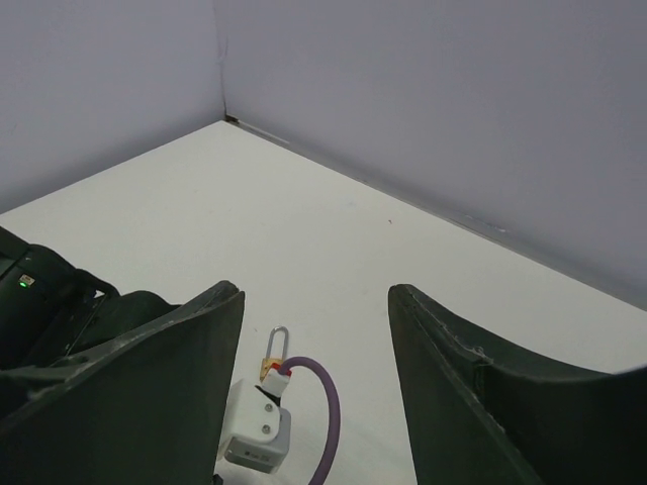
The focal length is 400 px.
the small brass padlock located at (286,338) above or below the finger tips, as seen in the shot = below
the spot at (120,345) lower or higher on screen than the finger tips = lower
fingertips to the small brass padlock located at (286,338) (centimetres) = 38.8
